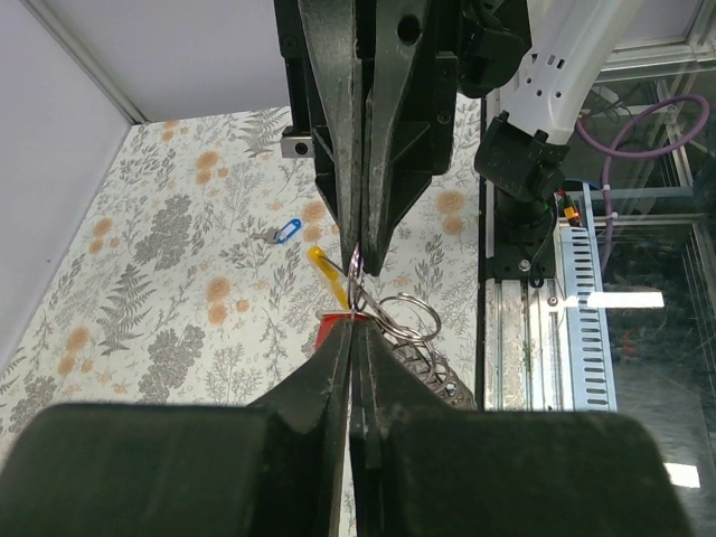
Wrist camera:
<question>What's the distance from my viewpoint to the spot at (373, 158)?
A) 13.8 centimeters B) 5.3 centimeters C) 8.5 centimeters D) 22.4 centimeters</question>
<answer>A</answer>
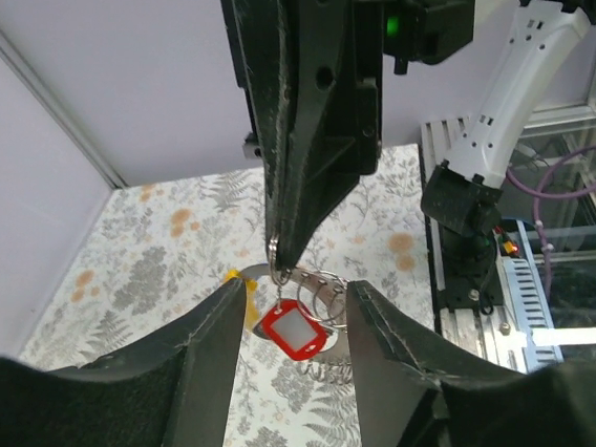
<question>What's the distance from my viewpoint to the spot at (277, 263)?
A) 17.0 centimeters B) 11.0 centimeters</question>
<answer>A</answer>
